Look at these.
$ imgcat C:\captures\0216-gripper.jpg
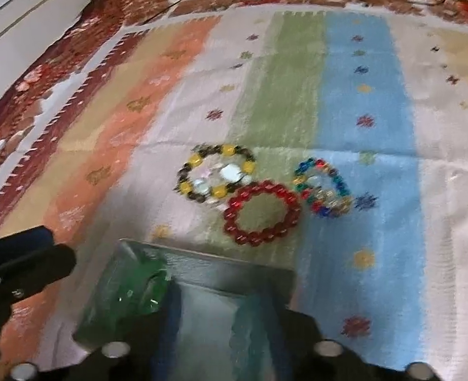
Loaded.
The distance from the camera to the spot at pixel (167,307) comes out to ten centimetres.
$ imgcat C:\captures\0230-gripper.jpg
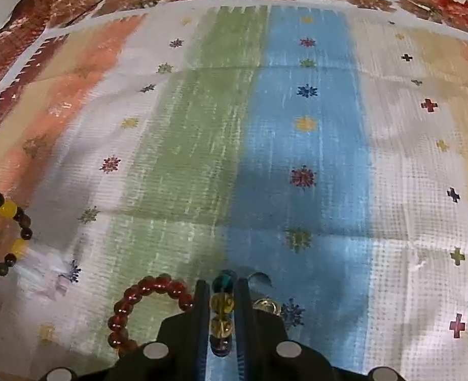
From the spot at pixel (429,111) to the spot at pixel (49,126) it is forty-seven centimetres.
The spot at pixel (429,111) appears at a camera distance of twenty-nine centimetres.
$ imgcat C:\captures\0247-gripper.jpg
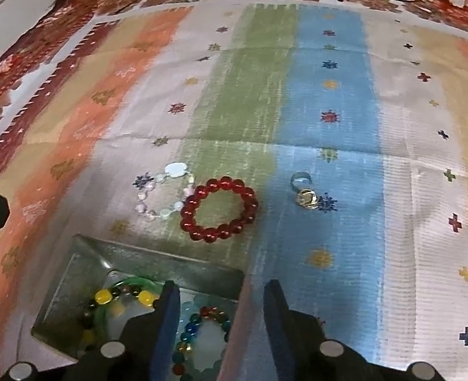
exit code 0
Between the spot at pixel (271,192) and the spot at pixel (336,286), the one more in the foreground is the spot at pixel (336,286).
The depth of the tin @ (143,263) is twenty-three centimetres.
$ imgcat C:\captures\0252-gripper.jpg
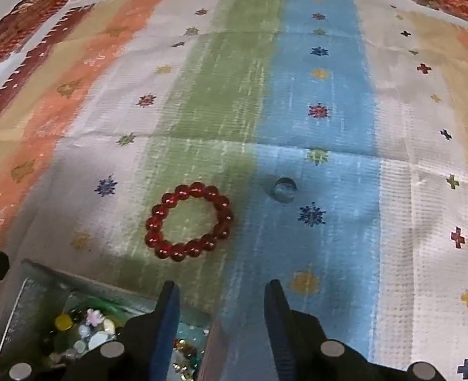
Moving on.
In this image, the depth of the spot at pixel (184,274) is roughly twenty-three centimetres.
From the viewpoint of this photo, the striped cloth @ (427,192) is twenty-five centimetres away.
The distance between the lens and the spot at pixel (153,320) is nine centimetres.
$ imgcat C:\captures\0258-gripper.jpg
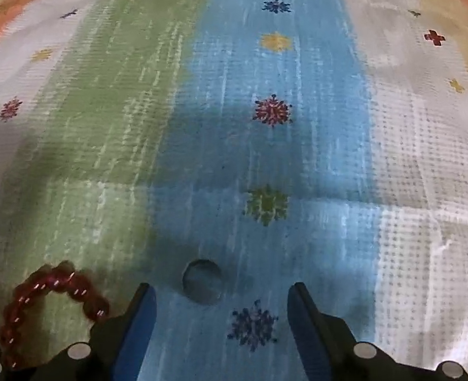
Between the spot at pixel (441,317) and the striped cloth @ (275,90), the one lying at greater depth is the striped cloth @ (275,90).
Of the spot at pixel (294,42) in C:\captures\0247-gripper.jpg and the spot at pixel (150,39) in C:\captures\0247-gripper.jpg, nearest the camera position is the spot at pixel (294,42) in C:\captures\0247-gripper.jpg.
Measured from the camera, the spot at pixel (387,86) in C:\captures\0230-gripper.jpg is thirty-two centimetres away.
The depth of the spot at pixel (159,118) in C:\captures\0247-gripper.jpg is thirty-nine centimetres.
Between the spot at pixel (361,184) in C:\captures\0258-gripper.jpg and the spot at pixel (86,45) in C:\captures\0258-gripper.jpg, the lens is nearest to the spot at pixel (361,184) in C:\captures\0258-gripper.jpg.
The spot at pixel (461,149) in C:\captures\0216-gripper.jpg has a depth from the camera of twenty-nine centimetres.
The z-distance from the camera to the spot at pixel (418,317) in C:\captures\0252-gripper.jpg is nineteen centimetres.
